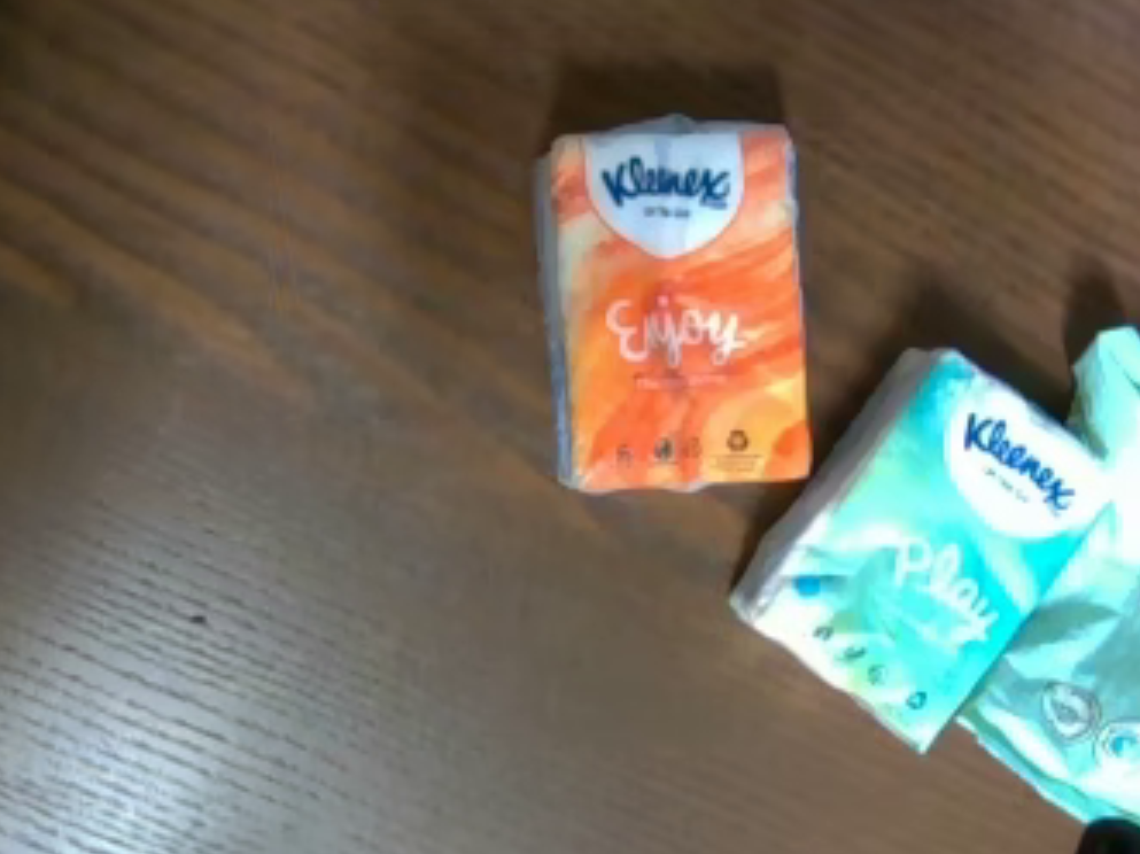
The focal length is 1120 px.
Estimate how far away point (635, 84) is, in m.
0.254
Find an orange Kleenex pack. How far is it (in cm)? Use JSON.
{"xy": [662, 194], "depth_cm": 22.9}
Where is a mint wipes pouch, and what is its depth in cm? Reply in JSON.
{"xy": [1134, 676], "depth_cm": 24.7}
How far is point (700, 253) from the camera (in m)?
0.232
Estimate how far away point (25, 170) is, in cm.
24.5
